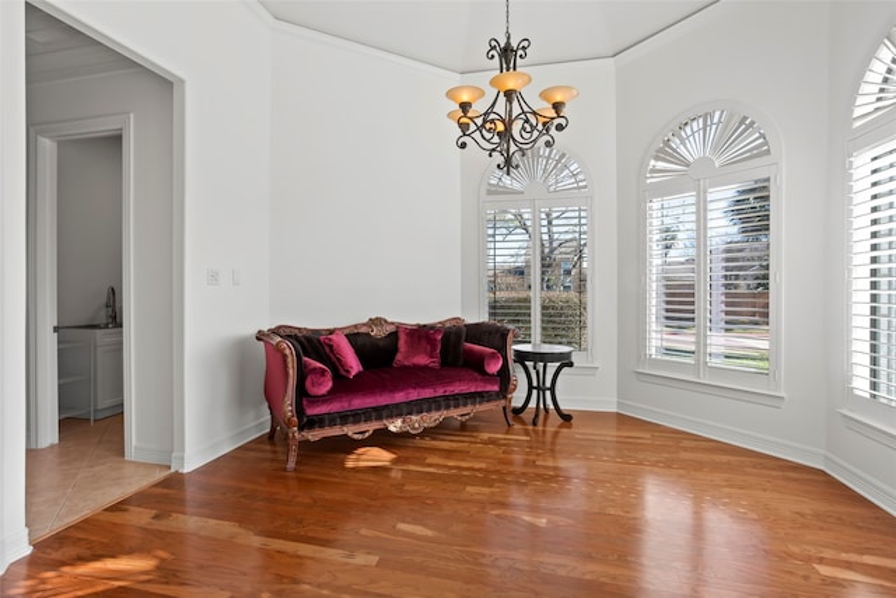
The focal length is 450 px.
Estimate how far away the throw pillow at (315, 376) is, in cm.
311.1
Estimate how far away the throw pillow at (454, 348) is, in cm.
419.9
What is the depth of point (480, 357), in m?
3.983
